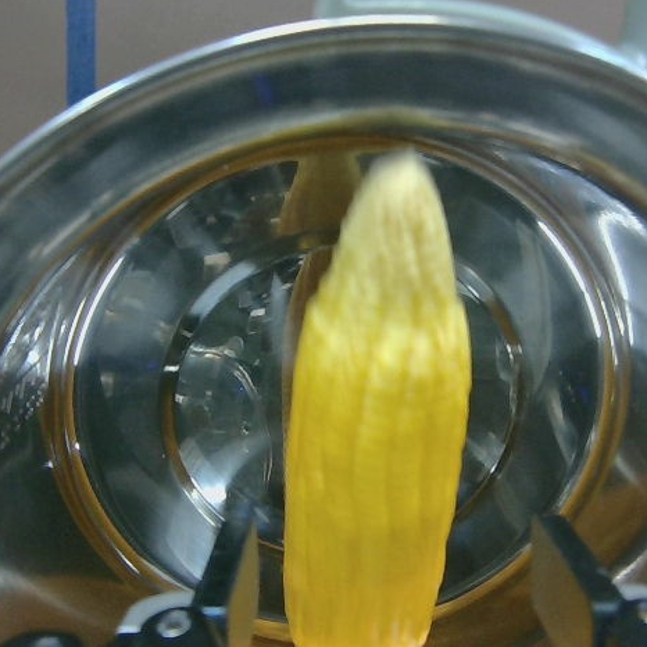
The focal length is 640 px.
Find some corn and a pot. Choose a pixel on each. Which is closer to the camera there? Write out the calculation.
Corn: pixel (382, 370), depth ≈ 16.1 cm
Pot: pixel (89, 313), depth ≈ 20.4 cm
Compare the depths: 16.1 < 20.4
Answer: corn
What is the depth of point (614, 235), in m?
0.179
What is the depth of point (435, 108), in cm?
12.6
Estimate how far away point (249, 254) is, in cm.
21.4
